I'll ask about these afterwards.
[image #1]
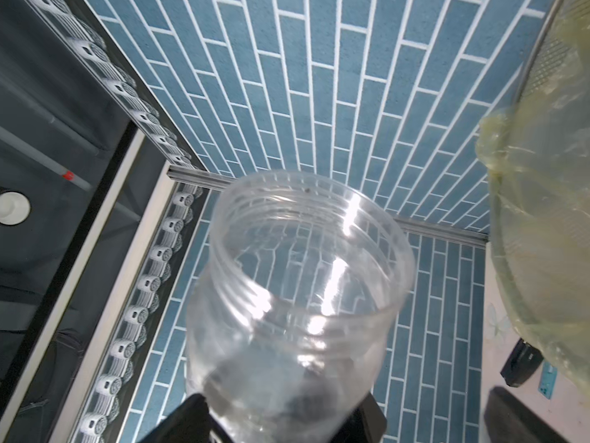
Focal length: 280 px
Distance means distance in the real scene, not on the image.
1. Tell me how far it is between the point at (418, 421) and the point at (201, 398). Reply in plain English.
29.6 inches or so.
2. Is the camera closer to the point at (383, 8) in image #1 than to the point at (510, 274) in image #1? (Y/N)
N
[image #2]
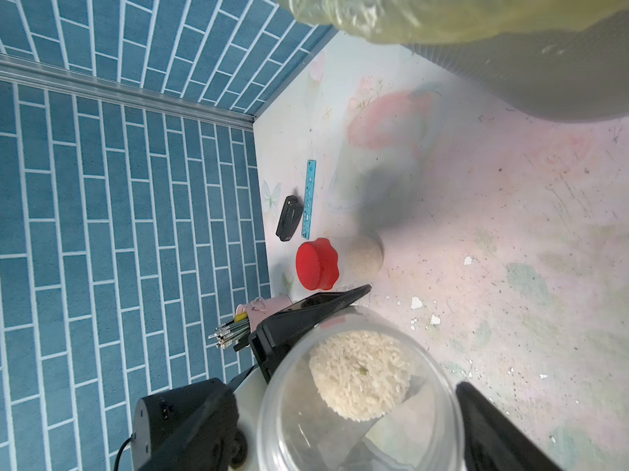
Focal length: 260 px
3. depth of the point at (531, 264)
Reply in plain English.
I'd say 10.5 inches.
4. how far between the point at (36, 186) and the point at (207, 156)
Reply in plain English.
Roughly 13.2 inches in a straight line.
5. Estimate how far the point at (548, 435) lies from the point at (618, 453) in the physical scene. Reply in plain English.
Looks like 2.1 inches.
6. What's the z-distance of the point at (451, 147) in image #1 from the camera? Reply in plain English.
The point at (451, 147) in image #1 sits about 19.4 inches away.
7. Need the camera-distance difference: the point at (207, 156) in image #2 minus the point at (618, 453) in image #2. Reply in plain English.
My estimate is 21.6 inches.
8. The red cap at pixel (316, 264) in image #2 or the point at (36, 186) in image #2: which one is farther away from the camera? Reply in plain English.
That's the point at (36, 186) in image #2.
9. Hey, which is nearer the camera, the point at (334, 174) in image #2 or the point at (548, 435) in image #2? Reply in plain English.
The point at (548, 435) in image #2 is nearer the lens.
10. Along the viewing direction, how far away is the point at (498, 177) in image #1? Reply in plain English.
It's roughly 8.4 inches from the lens.
